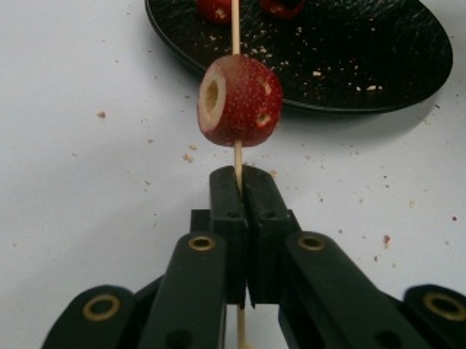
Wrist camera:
How wide must the gripper open to fit around the cored red fruit seen at (241, 90)?
About 24 mm

Measure the straight-line distance from the cored red fruit seen at (241, 90) to the black round plate seen at (358, 55).
About 176 mm

What distance is the cored red fruit seen at (241, 90) from the camera at?
About 80 mm

I want to know how far the black round plate is from the camera.
About 214 mm

